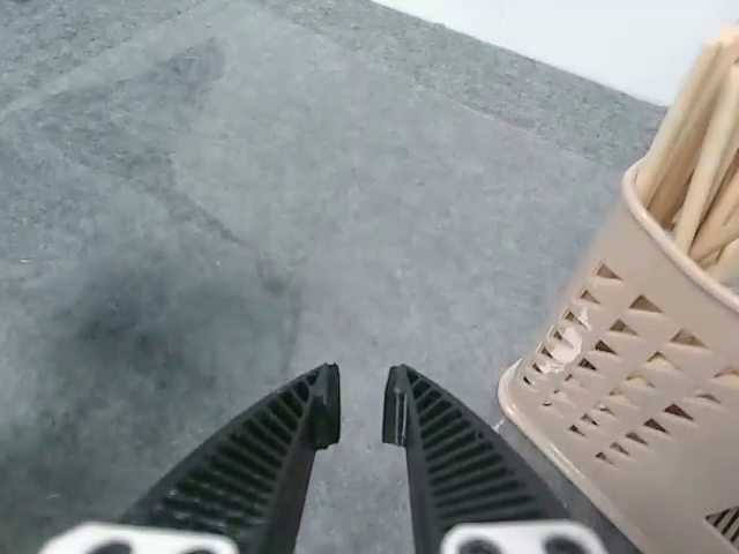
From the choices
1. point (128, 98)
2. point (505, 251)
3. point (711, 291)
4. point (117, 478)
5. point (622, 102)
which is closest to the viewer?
point (711, 291)

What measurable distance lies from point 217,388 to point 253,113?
0.21 metres

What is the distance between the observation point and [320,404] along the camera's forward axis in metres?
0.11

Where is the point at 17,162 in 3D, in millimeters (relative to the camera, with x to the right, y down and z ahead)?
(-233, -74, 334)

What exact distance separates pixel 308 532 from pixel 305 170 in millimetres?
221

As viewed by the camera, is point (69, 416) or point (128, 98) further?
point (128, 98)

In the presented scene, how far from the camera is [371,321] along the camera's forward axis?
0.30 meters

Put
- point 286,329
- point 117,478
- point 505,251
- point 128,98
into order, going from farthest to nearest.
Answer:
point 128,98 → point 505,251 → point 286,329 → point 117,478

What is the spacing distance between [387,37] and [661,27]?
0.720ft

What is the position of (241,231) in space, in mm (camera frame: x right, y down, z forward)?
(-86, -29, 321)

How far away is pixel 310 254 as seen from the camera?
0.32 m

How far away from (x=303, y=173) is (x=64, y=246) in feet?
0.49

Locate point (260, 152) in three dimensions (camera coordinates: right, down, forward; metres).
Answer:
(-0.083, -0.085, 0.357)

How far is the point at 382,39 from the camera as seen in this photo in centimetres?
43.5

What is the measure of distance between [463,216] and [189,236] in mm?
173

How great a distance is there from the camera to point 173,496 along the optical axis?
82mm

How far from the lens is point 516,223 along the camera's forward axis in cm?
34.2

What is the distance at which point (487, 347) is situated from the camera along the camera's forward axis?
29.3cm

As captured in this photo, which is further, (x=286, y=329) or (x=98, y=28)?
(x=98, y=28)

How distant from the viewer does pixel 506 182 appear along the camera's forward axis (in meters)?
0.36

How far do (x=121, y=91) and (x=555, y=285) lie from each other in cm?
32.9

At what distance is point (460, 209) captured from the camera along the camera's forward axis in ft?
1.13

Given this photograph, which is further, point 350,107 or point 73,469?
point 350,107
